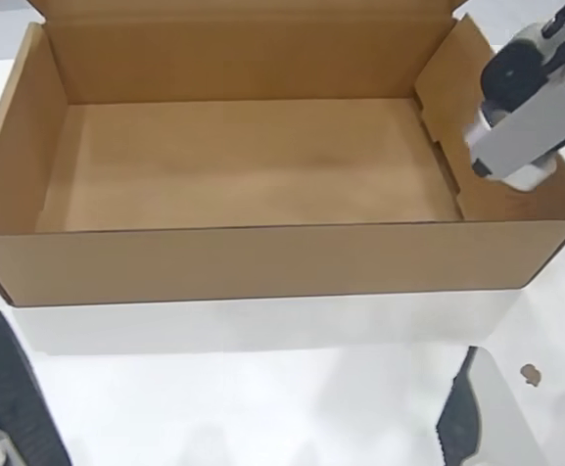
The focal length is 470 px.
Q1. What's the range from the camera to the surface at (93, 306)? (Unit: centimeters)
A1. 26.8 cm.

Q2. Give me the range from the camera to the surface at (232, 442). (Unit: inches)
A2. About 8.6 in from the camera.

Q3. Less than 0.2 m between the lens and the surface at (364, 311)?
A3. No.

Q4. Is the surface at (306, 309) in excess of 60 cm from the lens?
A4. No.

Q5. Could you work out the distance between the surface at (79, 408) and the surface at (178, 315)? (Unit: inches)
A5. I'd say 3.1 in.

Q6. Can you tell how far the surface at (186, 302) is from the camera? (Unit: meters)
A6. It's 0.277 m away.

